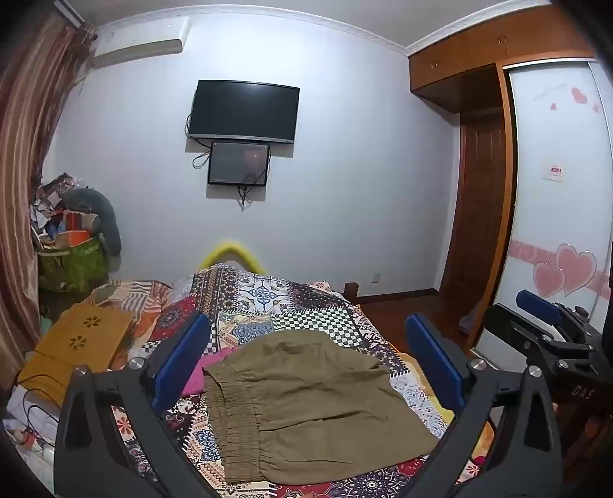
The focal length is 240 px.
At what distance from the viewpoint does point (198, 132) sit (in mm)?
1278

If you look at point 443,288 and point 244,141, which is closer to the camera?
point 244,141

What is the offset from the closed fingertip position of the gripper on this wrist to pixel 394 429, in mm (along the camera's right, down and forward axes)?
(164, 308, 191)

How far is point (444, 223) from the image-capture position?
216.3cm

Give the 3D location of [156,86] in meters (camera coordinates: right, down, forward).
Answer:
(-1.090, -1.158, 1.130)

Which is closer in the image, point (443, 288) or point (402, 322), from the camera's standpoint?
point (402, 322)

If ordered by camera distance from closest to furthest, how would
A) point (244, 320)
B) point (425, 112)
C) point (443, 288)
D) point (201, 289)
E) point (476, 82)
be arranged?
point (244, 320)
point (201, 289)
point (476, 82)
point (425, 112)
point (443, 288)

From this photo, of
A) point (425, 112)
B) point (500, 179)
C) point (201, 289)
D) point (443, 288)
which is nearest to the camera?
point (201, 289)

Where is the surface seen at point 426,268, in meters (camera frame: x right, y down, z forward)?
(1.250, 0.225, 2.242)

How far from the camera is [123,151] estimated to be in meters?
1.184

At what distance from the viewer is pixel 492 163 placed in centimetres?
153.5

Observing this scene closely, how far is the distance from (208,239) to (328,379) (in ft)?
4.466

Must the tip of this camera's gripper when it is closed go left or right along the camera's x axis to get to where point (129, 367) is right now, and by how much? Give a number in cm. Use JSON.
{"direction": "left", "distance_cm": 6.6}

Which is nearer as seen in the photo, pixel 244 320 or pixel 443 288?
pixel 244 320

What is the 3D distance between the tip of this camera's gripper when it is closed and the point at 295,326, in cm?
61.9

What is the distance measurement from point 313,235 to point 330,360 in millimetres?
1313

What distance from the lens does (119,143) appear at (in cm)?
115.6

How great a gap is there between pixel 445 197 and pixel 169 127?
2.516m

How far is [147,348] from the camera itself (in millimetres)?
518

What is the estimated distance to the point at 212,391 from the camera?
362 millimetres

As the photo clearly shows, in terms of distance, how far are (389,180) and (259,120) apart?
113.6 cm

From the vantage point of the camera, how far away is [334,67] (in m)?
1.460

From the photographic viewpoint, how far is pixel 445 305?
2077mm

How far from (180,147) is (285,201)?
845 millimetres

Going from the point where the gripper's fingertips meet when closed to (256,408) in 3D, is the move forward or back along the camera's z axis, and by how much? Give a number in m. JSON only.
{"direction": "forward", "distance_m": 0.205}

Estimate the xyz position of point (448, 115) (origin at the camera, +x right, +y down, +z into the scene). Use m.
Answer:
(1.483, -1.383, 1.870)

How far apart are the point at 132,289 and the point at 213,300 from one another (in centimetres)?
52.3
